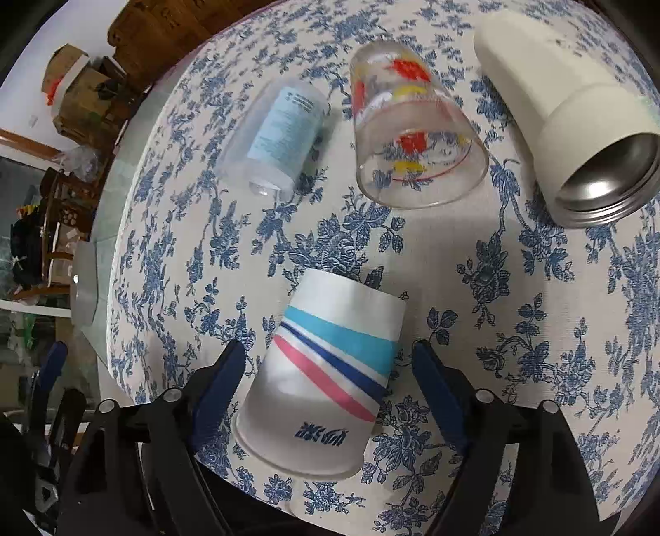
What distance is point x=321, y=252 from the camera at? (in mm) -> 162 mm
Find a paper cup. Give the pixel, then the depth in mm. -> x=322, y=379, 92 mm
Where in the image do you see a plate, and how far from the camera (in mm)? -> I can't spot any plate.
